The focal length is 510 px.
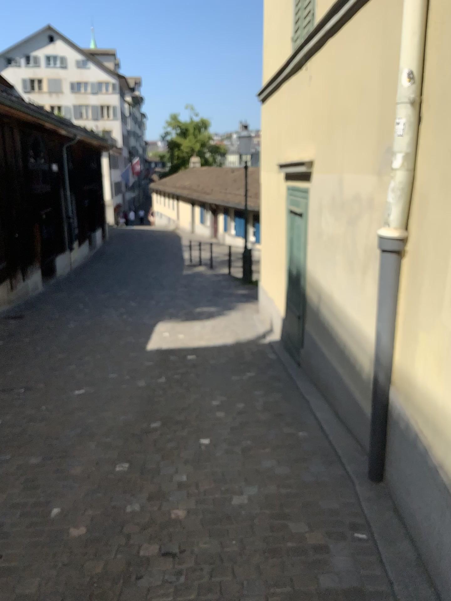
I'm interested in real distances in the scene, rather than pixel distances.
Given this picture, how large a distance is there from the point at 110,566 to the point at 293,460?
1.37 meters

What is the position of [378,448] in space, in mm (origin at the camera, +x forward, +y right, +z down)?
(2781, 834, 823)

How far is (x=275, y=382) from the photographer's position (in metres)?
4.99

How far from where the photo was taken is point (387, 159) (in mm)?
2787

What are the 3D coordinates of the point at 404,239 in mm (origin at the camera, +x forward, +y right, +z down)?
(2549, 895, -299)

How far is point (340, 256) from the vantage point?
3750 millimetres

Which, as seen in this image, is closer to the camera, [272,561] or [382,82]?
[272,561]

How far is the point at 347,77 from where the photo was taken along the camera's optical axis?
360 centimetres

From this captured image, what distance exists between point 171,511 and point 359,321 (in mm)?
1634

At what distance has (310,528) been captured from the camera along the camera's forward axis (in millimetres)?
2463

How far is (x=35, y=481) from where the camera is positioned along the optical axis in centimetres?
314

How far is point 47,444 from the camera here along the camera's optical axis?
373 cm

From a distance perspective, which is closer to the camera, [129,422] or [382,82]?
[382,82]

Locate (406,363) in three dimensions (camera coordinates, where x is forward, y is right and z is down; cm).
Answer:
(244, 87, 31)

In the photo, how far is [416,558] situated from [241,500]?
0.96m

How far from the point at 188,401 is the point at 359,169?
2.47m

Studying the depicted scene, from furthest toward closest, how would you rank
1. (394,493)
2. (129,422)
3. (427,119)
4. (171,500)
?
(129,422), (171,500), (394,493), (427,119)

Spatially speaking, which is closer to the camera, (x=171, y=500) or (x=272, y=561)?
(x=272, y=561)

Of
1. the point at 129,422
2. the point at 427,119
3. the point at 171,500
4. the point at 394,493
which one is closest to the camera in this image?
the point at 427,119

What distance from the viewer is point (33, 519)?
2705mm

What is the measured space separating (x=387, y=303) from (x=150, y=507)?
1680mm

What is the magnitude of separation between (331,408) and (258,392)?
94cm

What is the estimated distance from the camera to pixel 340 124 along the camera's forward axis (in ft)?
12.4
